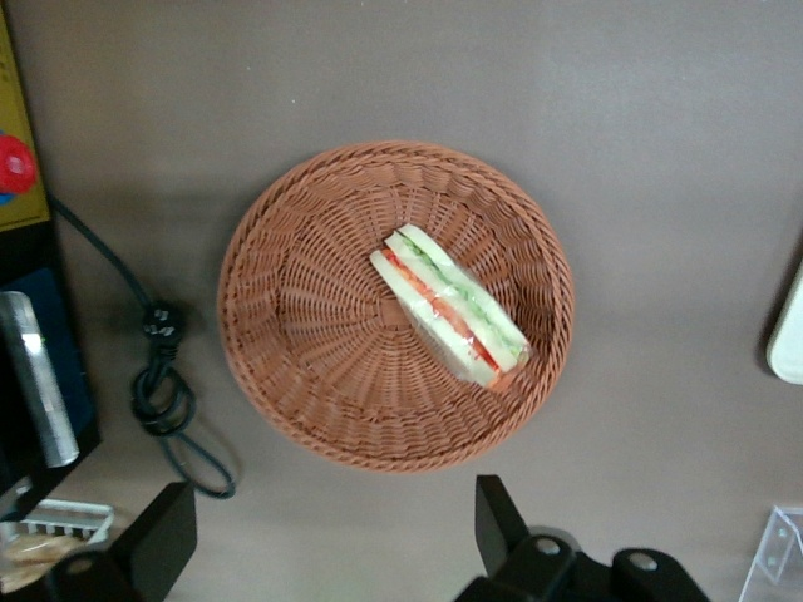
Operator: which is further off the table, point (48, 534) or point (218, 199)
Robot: point (48, 534)
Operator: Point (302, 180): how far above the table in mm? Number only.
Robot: 54
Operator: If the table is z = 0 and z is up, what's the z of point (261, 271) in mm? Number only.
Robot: 26
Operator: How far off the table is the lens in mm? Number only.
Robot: 428
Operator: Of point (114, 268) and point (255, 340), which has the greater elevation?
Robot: point (255, 340)
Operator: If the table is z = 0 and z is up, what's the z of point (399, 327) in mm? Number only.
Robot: 17
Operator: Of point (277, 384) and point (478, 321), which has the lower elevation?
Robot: point (277, 384)
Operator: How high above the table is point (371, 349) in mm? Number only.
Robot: 15
